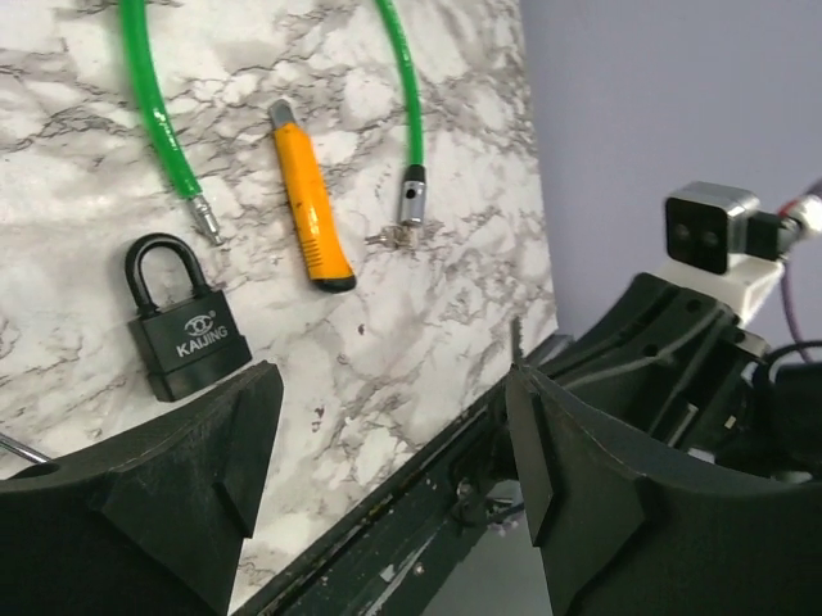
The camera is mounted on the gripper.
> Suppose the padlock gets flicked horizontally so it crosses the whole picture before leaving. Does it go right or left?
right
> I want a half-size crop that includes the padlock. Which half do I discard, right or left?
right
